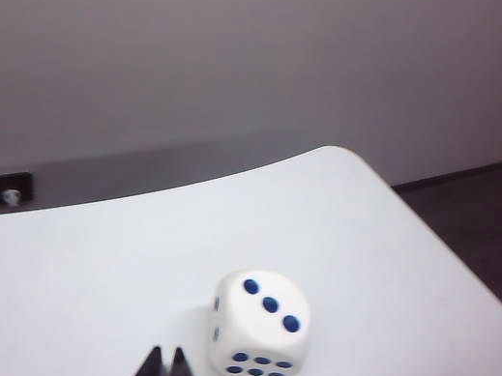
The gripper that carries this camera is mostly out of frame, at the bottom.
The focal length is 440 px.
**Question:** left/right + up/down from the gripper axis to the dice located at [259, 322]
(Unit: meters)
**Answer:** Right by 0.052 meters, down by 0.212 meters.

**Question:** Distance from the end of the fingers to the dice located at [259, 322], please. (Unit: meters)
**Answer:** 0.308 meters.

